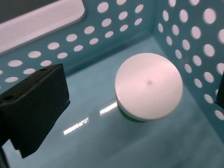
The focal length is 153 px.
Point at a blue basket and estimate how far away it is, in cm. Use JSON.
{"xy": [201, 46], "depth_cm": 10.4}
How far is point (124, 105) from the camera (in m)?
0.085
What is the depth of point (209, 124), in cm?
13.7
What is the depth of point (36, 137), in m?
0.065
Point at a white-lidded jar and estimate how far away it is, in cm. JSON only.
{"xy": [148, 85], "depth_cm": 8.8}
